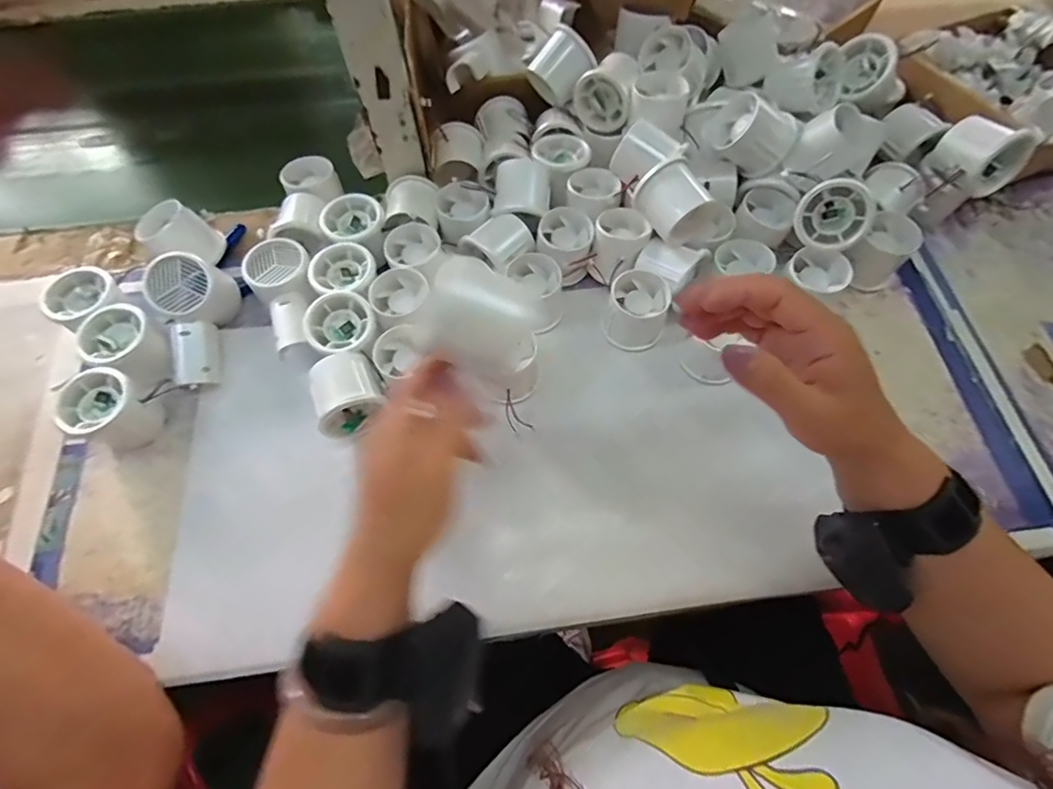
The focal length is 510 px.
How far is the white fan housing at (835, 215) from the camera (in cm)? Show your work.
Edge pixels: (793, 215), (875, 215)
Real size ≈ 7.0 cm
Size in pixels = 875 − 793 = 82 px
Distance = focal length × real size ÷ size in pixels = 510 × 7.0 ÷ 82 = 43.5 cm
